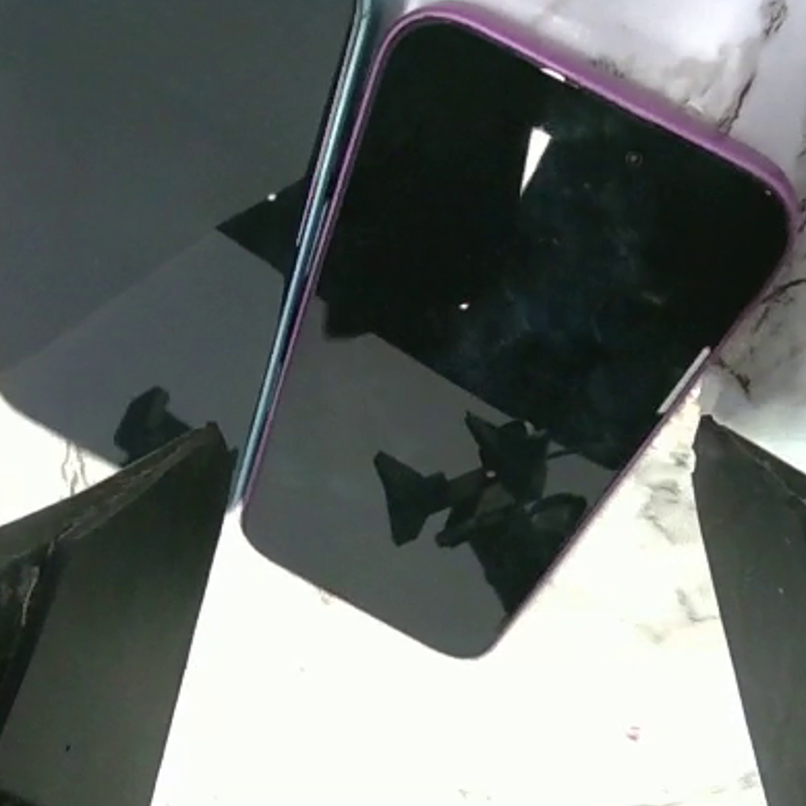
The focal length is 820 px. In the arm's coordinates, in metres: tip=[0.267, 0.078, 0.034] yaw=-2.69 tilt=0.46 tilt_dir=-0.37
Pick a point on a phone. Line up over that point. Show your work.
Phone: pixel (529, 340)
Spot straight below the gripper: (482, 410)
Gap right in the picture ≈ 0.010 m
Gap up in the picture ≈ 0.018 m
Picture right, in the arm's axes = (cos(yaw), sin(yaw)) = (cos(-2.69), sin(-2.69)) = (-0.900, -0.436)
Picture up, in the arm's axes = (-sin(yaw), cos(yaw)) = (0.436, -0.900)
Move = gap right × picture right + gap up × picture up = 0.010 × (-0.900, -0.436) + 0.018 × (0.436, -0.900) = (-0.001, -0.021) m
Goal = tip + move = (0.267, 0.078) + (-0.001, -0.021) = (0.266, 0.057) m
Distance to move = √((-0.001)² + (-0.021)²) = 0.021 m
Lined up before the move (within 0.02 m)? 0.021 ≥ 0.02, so no
